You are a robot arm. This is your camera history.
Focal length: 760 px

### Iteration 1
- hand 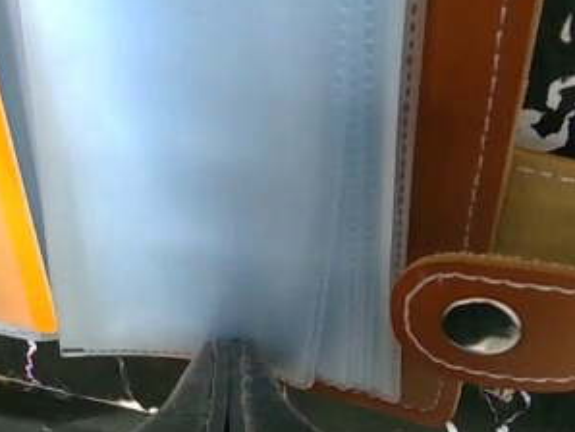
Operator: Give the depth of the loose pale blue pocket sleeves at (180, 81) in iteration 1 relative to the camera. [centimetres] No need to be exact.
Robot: 11
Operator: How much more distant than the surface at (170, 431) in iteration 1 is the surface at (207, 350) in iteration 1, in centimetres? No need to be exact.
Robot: 4

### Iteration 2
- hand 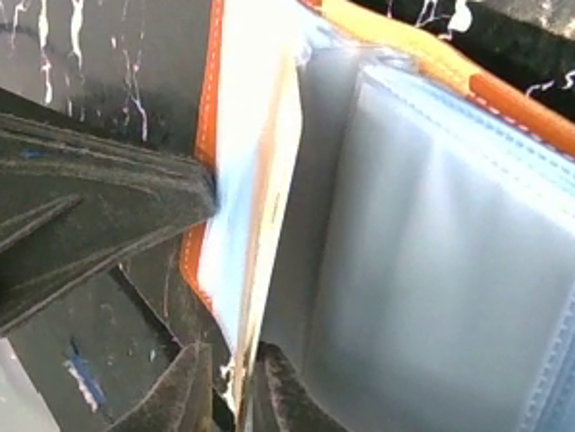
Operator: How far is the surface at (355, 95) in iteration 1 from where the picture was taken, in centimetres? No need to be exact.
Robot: 10
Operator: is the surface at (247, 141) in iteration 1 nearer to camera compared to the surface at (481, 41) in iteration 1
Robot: no
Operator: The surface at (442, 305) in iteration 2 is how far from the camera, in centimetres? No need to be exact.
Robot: 13
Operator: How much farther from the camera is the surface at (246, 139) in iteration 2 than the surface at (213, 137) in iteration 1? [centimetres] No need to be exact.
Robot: 7
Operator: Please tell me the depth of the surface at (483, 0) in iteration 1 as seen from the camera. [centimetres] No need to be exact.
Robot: 9
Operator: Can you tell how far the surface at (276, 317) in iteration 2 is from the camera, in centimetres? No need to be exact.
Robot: 17
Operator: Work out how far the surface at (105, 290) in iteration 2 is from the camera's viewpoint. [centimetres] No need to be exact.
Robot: 31
